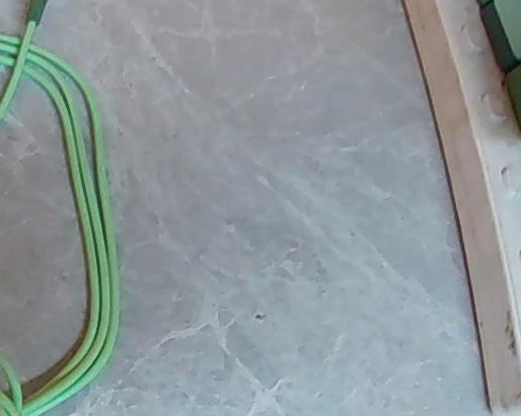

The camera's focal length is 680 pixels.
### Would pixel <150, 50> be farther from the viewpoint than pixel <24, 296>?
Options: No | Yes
Yes

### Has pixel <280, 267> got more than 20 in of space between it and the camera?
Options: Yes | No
No

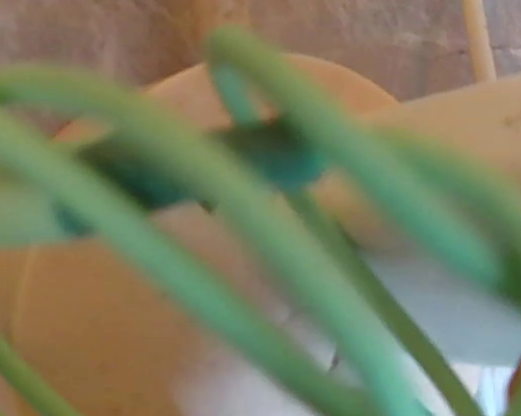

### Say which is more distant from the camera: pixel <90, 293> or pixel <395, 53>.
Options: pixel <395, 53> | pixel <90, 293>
pixel <395, 53>

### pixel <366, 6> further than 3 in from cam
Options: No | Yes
Yes

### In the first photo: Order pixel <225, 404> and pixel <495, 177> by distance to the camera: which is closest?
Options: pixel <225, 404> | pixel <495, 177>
pixel <225, 404>

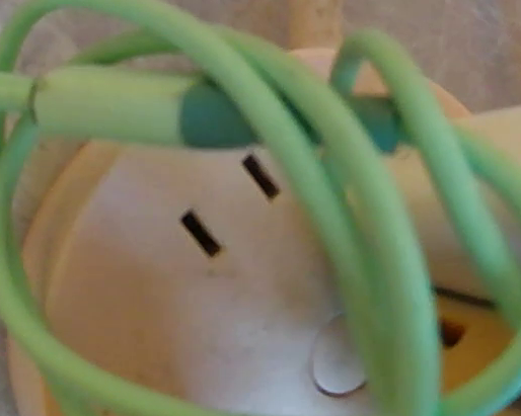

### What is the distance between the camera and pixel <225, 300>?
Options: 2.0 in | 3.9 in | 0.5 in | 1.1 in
3.9 in

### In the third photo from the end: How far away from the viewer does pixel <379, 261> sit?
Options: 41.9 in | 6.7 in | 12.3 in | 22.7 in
12.3 in

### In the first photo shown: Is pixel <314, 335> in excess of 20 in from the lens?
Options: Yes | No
No

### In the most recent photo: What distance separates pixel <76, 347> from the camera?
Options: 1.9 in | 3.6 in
3.6 in

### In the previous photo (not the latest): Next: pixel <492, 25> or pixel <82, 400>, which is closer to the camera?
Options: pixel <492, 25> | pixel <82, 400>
pixel <82, 400>

